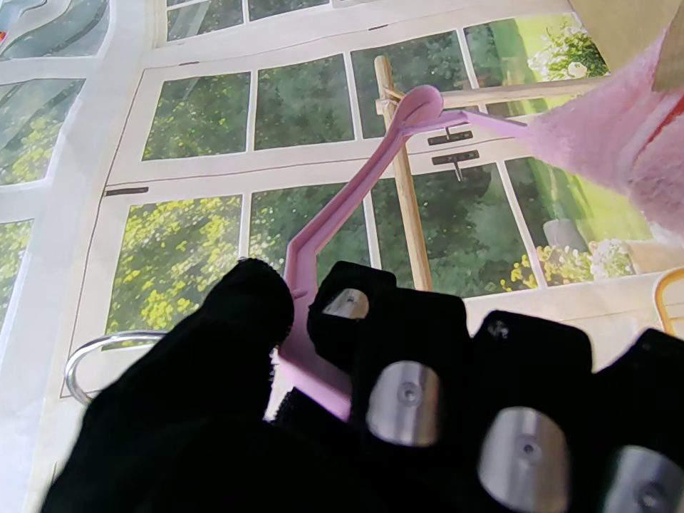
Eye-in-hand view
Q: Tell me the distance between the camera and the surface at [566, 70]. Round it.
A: Somewhere near 0.63 meters.
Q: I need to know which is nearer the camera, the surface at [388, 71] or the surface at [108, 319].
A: Pretty sure it's the surface at [388, 71].
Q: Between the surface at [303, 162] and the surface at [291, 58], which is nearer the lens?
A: The surface at [303, 162] is in front.
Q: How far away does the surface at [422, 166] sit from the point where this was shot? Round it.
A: Close to 0.61 meters.
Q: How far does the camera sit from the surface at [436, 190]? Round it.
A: 0.59 meters from the camera.
